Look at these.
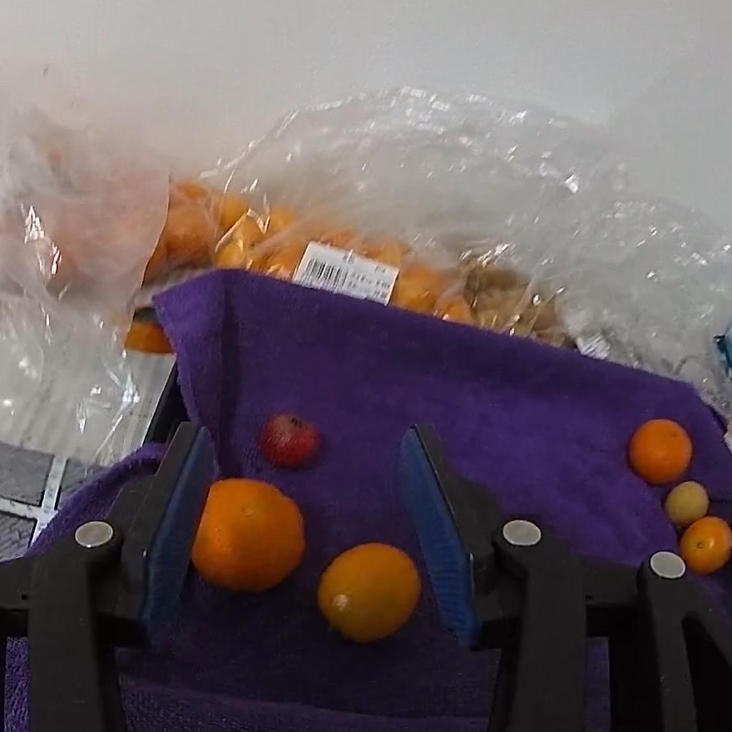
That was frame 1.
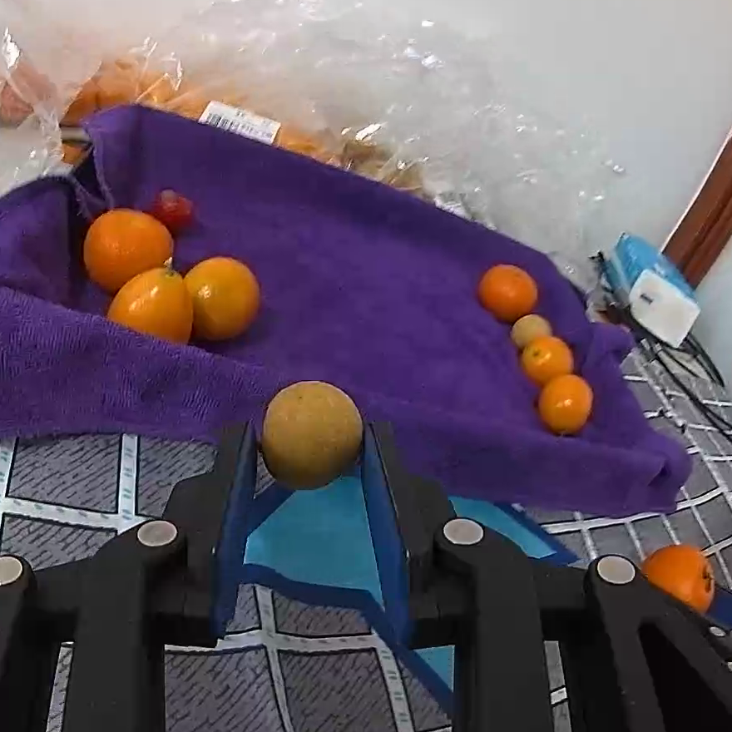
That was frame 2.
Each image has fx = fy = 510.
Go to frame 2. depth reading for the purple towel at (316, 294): 26.5 cm
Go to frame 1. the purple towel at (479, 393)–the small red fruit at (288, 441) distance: 12.5 cm
